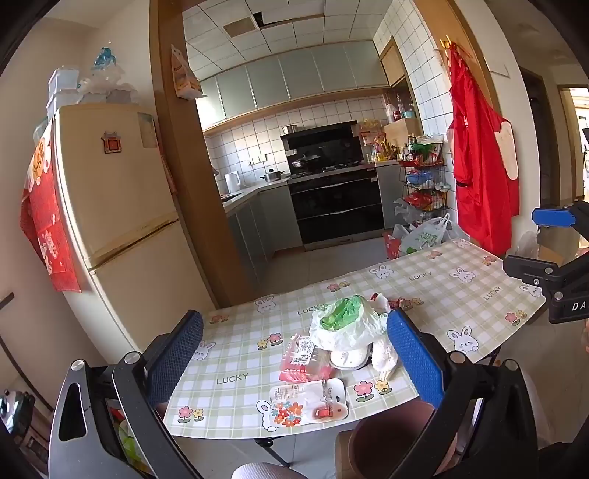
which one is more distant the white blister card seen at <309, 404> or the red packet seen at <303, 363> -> red packet
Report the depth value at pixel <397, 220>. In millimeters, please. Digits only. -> 2184
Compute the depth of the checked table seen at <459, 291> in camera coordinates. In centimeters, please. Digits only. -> 56.9
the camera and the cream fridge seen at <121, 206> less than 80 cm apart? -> Yep.
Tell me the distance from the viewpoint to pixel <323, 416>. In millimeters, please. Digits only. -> 357
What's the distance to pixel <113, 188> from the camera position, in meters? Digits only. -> 0.521
